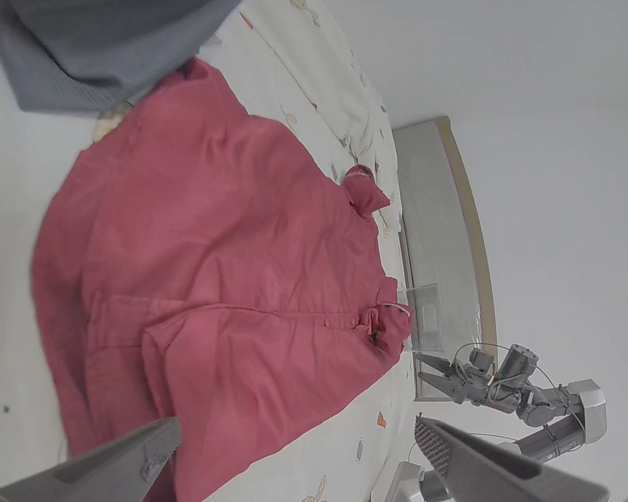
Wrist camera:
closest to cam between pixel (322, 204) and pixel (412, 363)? pixel (322, 204)
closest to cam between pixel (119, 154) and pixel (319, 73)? pixel (119, 154)
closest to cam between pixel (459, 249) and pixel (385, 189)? pixel (385, 189)
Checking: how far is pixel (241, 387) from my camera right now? 15.9 cm
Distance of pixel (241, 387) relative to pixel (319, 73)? 55.0 cm
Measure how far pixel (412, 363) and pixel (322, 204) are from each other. 97.1 cm
